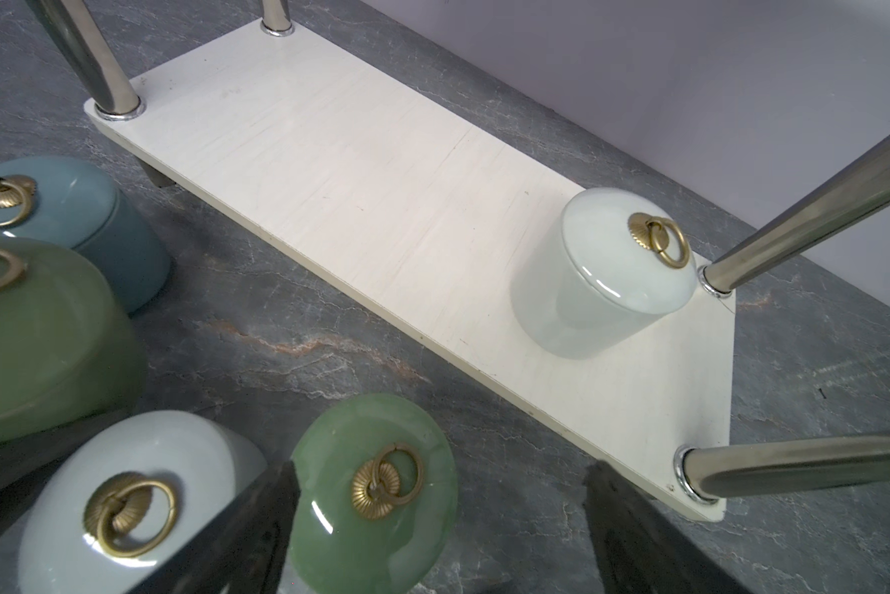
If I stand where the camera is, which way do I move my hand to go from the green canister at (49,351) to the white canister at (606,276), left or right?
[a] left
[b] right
[b] right
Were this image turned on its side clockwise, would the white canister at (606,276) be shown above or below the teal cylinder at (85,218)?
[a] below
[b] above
[a] below
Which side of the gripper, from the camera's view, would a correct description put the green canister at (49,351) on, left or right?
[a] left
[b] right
[a] left
